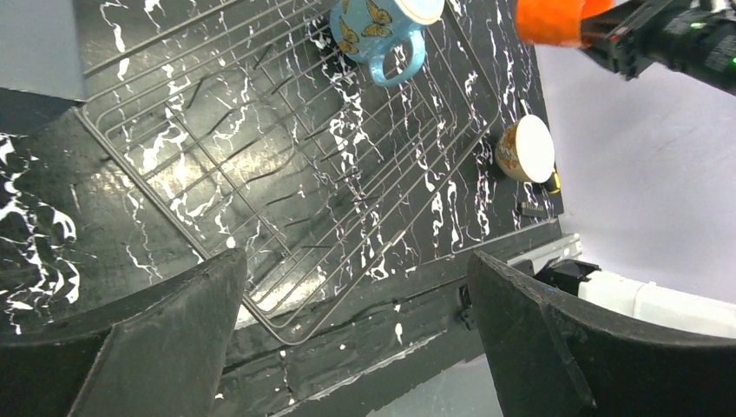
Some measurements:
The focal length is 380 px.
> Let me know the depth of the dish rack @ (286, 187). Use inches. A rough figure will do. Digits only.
17
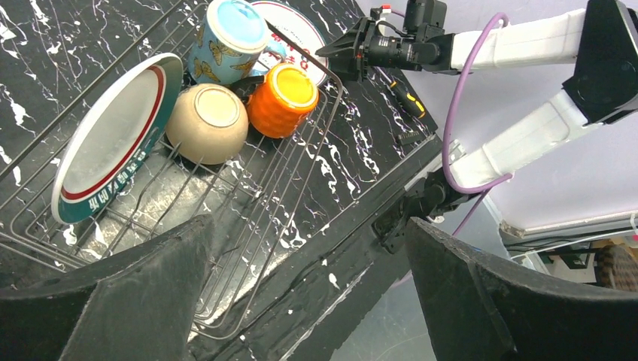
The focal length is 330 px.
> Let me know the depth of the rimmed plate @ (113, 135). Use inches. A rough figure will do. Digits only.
14
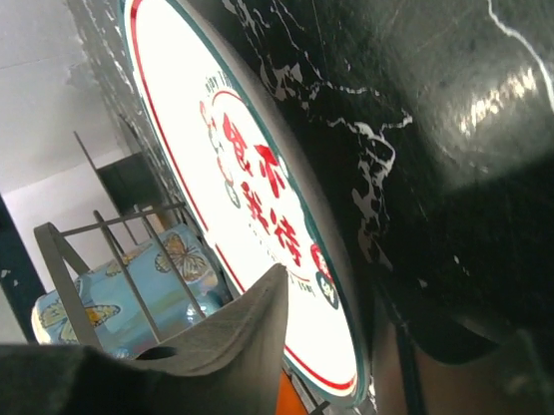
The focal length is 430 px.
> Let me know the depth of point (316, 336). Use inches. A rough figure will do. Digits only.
8
